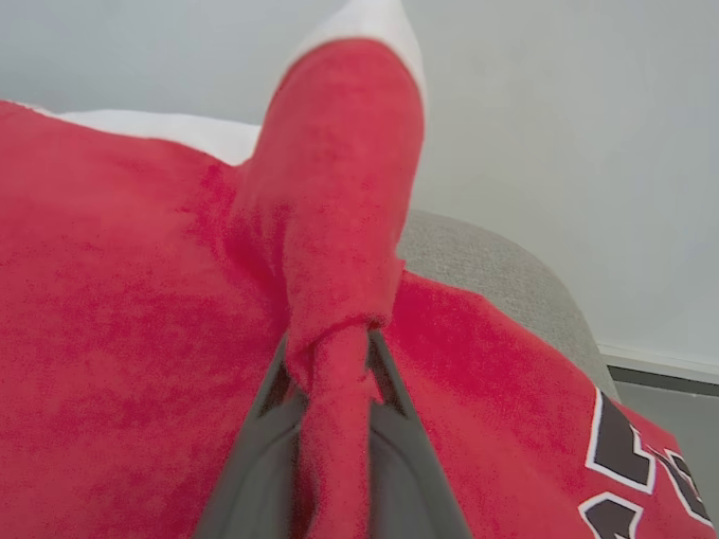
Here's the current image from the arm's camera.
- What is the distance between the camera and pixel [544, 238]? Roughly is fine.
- ~50 cm
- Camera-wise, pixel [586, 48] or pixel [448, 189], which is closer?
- Pixel [586, 48]
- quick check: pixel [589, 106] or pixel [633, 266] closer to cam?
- Pixel [589, 106]
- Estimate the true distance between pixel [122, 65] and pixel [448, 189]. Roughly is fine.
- ~27 cm
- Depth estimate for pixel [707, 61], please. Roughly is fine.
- ~39 cm
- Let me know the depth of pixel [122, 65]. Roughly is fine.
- ~38 cm
